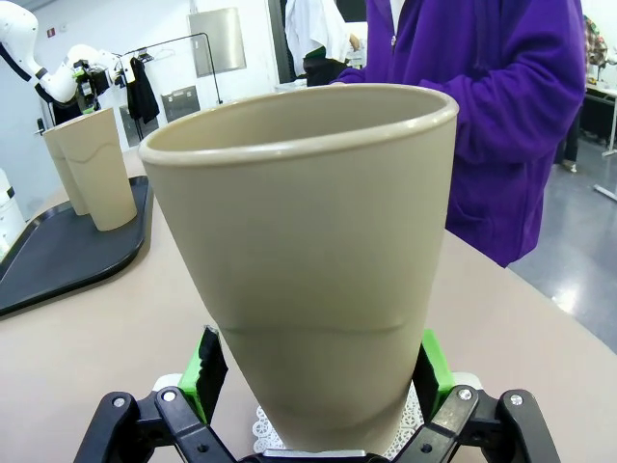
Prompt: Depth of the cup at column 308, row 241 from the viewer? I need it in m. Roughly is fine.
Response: 0.06 m

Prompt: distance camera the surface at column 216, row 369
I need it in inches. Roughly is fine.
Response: 5 in

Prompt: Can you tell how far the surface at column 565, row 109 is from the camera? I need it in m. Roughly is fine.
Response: 0.35 m

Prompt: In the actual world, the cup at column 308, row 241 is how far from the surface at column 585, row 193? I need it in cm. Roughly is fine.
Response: 316 cm

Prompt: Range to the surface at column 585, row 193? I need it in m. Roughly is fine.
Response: 2.25 m

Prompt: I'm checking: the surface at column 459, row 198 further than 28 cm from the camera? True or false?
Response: True

